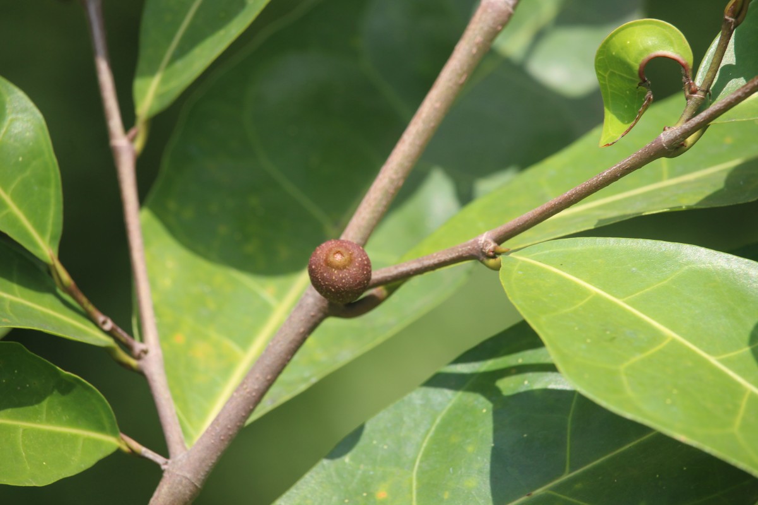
Q1. Depth reading at the twig at (95, 311), in millimeters? A rough figure will do. Spell it out.
A1. One hundred eighty-nine millimetres

Q2. Give me the width of the twig at (95, 311), please. Report lengths in millimeters. A rough figure will do. Spell it out.
A2. Two millimetres

Q3. Check the length of the twig at (95, 311). Report lengths in millimeters. A rough figure will do. Spell it out.
A3. Twenty-two millimetres

Q4. Does the green leaf at (631, 71) measure wider than 30 millimetres across? Return a boolean.
A4. False

Q5. Find the distance between the green leaf at (631, 71) and the camera. Report lengths in millimeters. A rough figure will do. Spell it out.
A5. One hundred fifty-six millimetres

